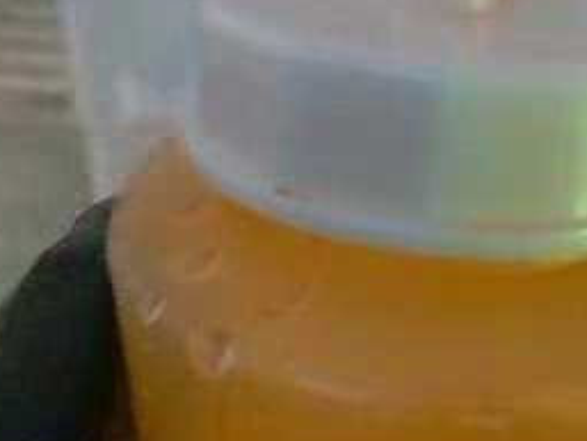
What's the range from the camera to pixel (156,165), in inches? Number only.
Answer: 3
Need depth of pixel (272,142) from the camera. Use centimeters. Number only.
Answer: 6
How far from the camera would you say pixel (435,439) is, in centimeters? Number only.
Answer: 6
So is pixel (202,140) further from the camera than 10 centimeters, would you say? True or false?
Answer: false
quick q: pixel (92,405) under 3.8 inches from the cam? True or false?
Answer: true
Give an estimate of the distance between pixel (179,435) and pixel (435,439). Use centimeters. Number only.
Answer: 2
